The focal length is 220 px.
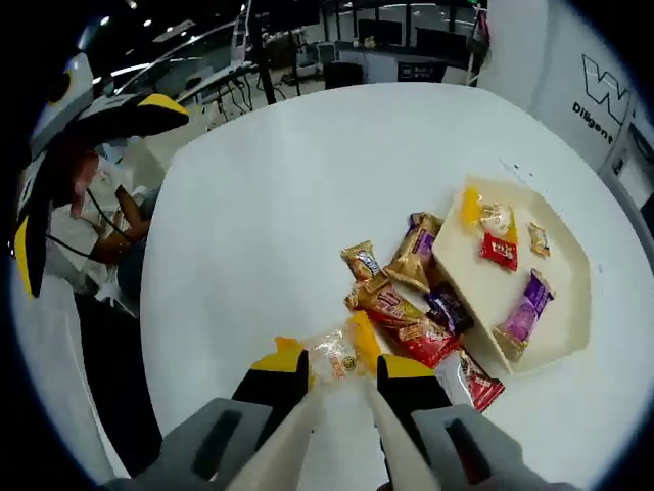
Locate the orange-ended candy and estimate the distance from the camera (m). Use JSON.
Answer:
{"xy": [332, 353], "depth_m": 0.145}

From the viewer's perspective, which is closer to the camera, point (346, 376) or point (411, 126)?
point (346, 376)

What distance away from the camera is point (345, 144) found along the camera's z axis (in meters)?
0.29

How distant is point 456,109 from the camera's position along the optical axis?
1.244 ft

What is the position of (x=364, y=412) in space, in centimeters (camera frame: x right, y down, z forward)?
(1.7, 11.3, 12.3)

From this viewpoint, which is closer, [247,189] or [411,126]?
[247,189]

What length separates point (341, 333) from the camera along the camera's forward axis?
155 mm

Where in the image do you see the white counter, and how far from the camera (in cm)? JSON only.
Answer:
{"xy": [255, 205], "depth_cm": 23.9}

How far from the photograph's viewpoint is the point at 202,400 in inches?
5.06

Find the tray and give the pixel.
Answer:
(573, 338)

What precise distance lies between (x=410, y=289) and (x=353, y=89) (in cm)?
55.9

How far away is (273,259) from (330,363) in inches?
4.26

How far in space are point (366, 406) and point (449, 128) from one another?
1.437ft

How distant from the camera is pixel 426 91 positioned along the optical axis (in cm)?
45.6

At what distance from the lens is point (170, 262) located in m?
0.21

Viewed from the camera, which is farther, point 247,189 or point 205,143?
point 205,143

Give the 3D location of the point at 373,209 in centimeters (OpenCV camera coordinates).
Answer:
(3.4, -4.7, 21.8)

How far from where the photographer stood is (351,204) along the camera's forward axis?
0.22 metres

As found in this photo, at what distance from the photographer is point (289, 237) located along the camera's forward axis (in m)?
0.21

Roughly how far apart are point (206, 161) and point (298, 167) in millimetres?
215
